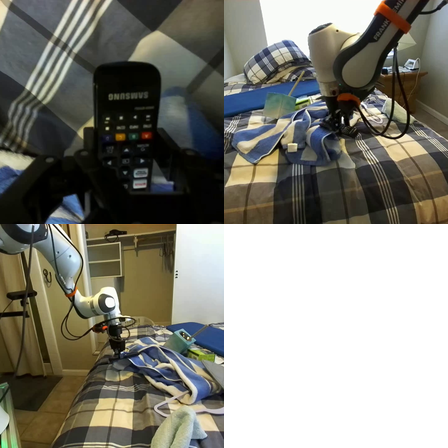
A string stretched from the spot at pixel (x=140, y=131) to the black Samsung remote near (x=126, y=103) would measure 2.2 cm.
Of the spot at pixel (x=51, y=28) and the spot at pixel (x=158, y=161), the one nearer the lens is the spot at pixel (x=158, y=161).
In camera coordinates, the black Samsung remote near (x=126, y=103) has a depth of 14.2 cm.
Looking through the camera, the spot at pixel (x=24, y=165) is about 30.5 cm away.
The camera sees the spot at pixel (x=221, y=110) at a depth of 27.0 cm.
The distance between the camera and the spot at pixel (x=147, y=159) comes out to 16.1 cm.
